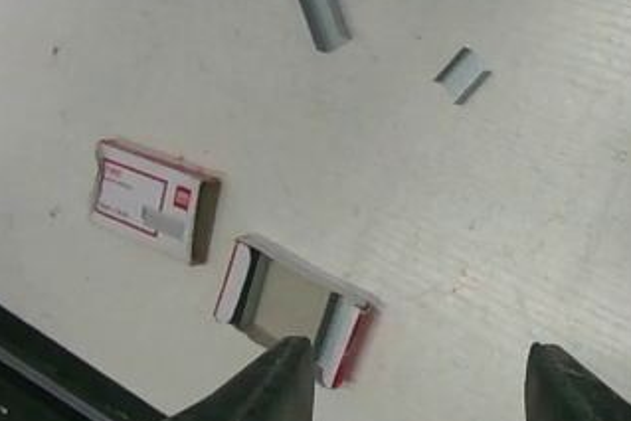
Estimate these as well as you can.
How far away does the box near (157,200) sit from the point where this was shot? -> 34.8 cm
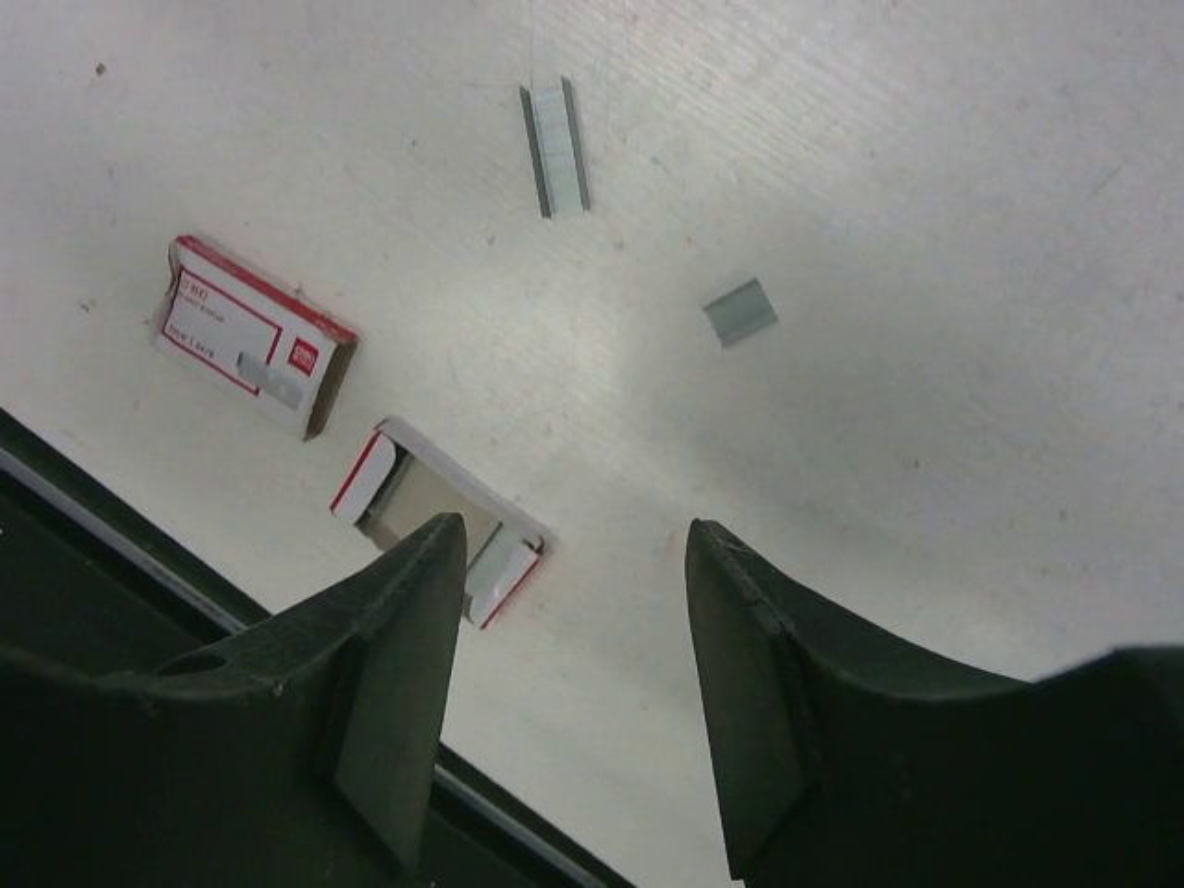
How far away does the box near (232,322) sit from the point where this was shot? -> 23.7 cm
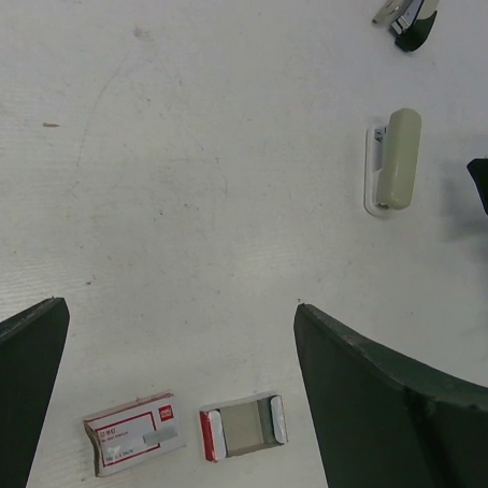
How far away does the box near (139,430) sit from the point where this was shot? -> 30.4 cm
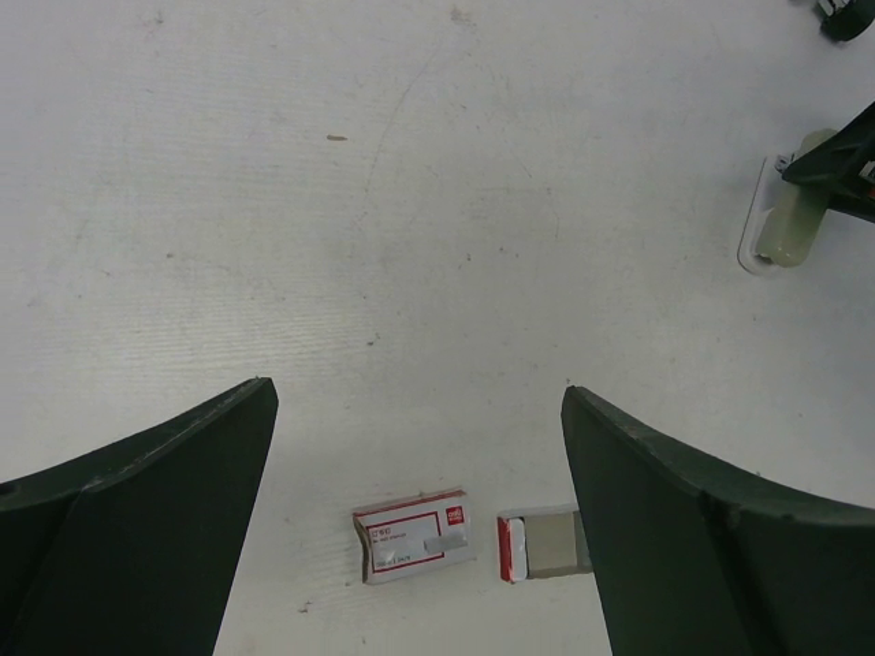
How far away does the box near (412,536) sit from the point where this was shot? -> 30.8 cm
